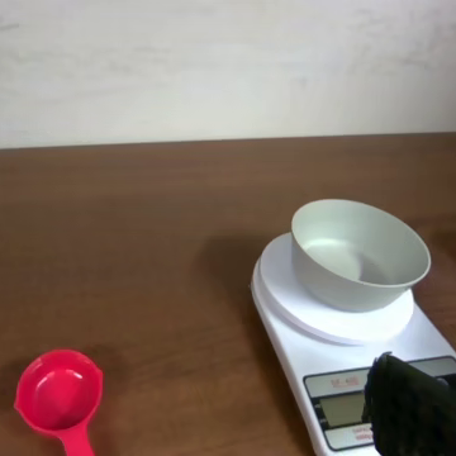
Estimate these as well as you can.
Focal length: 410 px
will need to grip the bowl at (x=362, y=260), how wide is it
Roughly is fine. 119 millimetres
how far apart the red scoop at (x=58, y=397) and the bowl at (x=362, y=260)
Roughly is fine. 305 millimetres
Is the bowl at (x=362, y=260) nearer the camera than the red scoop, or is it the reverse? the red scoop
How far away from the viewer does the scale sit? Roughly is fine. 348 millimetres
